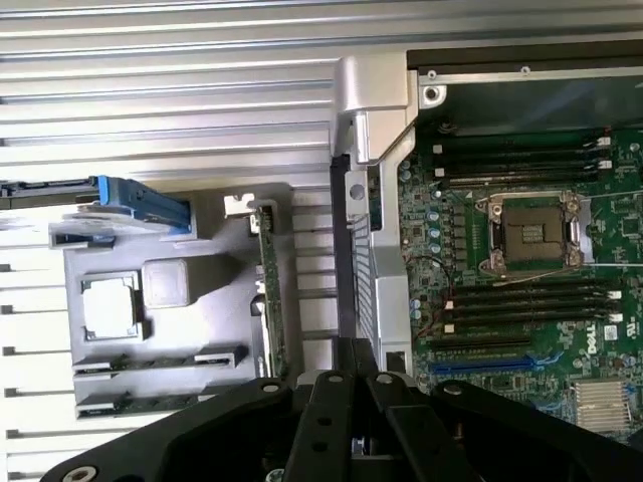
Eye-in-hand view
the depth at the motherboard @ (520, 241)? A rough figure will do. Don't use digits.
Three hundred fifty-five millimetres.
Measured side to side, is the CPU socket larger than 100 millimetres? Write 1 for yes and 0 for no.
0
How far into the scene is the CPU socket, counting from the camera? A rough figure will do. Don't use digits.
Three hundred fifty-five millimetres.
